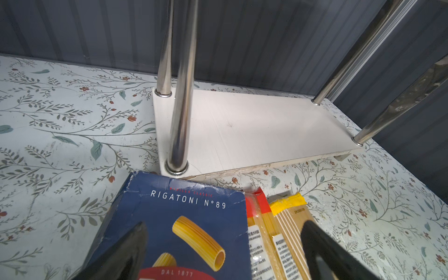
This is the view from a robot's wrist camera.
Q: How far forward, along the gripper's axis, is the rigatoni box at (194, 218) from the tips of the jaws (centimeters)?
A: 5.7
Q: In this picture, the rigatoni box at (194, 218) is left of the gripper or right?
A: left
